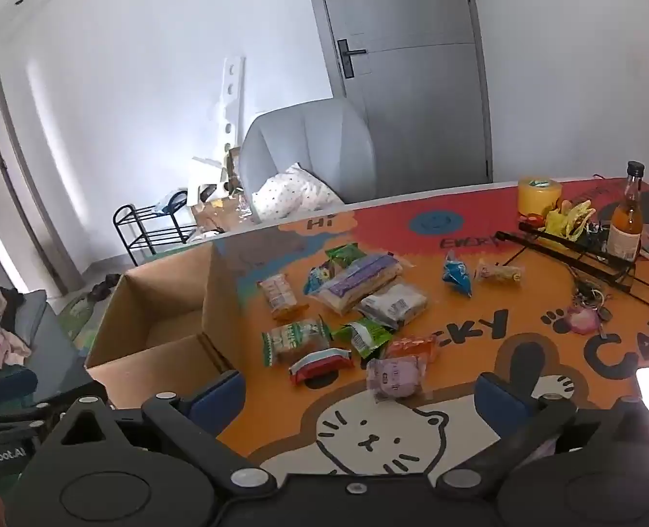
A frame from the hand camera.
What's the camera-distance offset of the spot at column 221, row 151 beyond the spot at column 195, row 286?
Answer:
Around 1.524 m, I think.
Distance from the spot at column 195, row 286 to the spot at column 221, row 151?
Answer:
Approximately 1.735 m.
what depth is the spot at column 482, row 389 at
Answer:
It's roughly 0.107 m from the lens.
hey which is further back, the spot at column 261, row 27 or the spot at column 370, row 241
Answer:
My answer is the spot at column 261, row 27.
